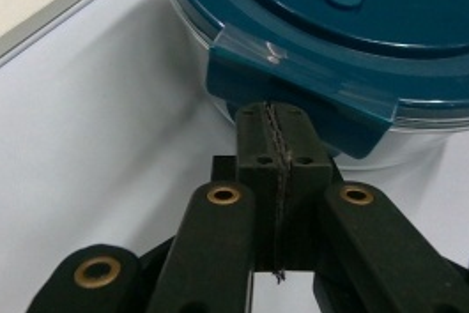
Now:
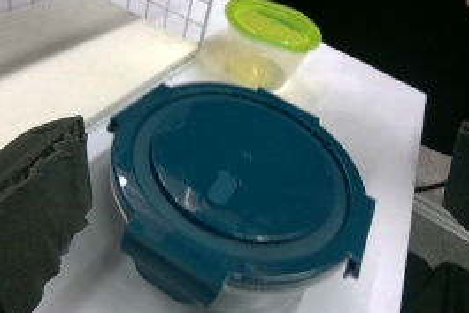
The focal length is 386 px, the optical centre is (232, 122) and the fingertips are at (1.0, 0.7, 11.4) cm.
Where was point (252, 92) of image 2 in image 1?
out of view
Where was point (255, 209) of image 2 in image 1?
[407, 9]
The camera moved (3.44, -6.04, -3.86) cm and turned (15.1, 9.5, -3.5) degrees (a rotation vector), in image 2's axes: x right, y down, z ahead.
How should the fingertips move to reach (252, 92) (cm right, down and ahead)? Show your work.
In image 1: out of view, so can't triangulate
Depth by eye ≈ 27.0 cm
Right of the camera = (x − centre x) × depth ÷ focal length = (252 − 232) × 27.0 ÷ 386 = 1.4 cm
Down from the camera = (y − centre y) × depth ÷ focal length = (92 − 122) × 27.0 ÷ 386 = -2.1 cm
Offset = (right, down, depth) − fingertips = (1.4, -2.1, 27.0) − (1.0, 0.7, 11.4) = (0.4, -2.8, 15.6) cm
Would the fingertips close on that exact spot? no
